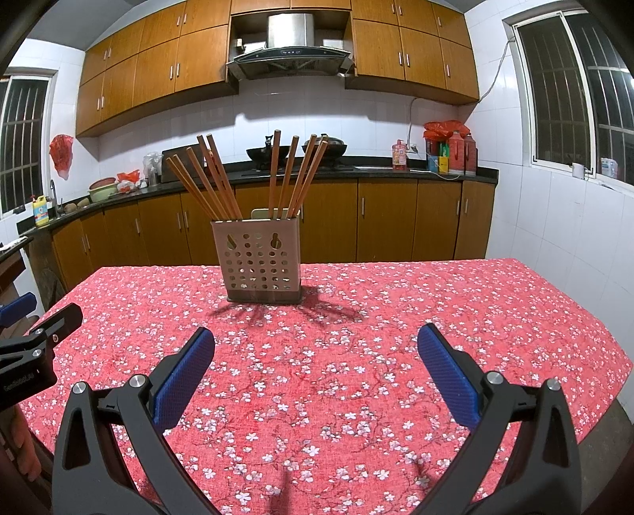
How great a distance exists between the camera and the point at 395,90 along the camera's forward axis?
5.180 feet

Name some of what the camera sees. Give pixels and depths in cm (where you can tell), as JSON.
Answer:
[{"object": "perforated holder", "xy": [260, 264], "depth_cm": 36.0}, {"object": "chopsticks", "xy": [273, 178]}]

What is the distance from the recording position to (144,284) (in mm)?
430

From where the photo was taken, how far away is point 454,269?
0.489 metres

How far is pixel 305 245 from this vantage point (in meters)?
1.539

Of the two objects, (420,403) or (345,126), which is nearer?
(420,403)

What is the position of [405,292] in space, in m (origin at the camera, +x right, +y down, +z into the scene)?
(0.157, 0.061, 0.409)

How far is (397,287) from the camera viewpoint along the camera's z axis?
42.8 centimetres

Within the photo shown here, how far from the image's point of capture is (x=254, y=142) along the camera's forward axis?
69.02 inches

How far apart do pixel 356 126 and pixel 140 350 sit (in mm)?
2006

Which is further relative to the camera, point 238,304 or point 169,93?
point 169,93

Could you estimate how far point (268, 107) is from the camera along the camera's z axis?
166.1 cm

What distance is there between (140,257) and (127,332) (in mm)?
1544

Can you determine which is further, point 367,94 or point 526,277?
point 367,94

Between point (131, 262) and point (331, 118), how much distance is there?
192.5cm

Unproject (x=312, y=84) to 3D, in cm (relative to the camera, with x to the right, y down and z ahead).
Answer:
(-3.6, -139.1, 161.4)

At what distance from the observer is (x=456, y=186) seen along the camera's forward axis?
57.12 inches

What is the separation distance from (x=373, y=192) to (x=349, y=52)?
98.7cm
